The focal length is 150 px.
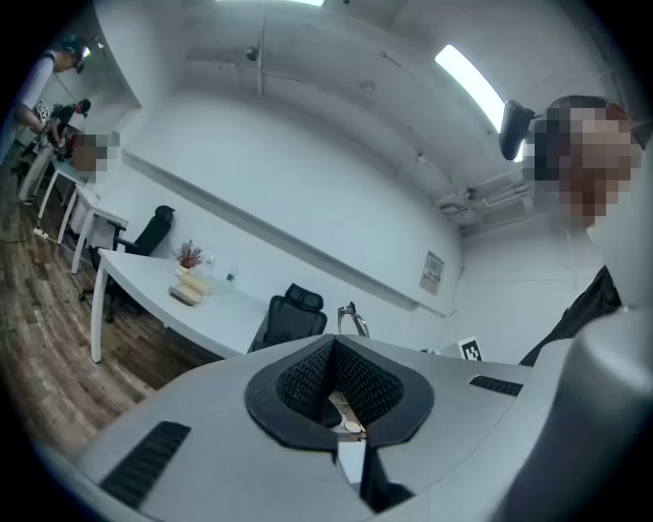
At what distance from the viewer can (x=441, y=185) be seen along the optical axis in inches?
70.86

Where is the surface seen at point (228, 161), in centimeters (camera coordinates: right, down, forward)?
(-107.3, -105.4, 129.8)

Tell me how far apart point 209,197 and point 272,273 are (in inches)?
43.36

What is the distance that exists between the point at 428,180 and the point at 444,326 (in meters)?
2.254

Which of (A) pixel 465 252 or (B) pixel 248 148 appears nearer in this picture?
(B) pixel 248 148

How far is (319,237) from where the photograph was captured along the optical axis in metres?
1.525

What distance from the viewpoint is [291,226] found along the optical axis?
145.1cm

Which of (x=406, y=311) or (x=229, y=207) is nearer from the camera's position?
(x=229, y=207)

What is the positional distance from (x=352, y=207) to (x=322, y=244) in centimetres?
55.0

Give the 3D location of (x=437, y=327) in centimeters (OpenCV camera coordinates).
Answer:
(169.4, 105.8, 202.8)

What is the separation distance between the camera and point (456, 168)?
1542 millimetres

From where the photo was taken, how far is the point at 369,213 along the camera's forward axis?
5.623ft

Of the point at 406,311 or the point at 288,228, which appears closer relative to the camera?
the point at 288,228

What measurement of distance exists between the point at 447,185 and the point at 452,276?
1.427 metres

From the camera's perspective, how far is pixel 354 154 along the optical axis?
172.7 centimetres

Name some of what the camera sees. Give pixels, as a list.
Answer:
- glasses [352,318]

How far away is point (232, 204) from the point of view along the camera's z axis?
1.300 metres

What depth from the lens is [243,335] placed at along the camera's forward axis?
2.132 ft
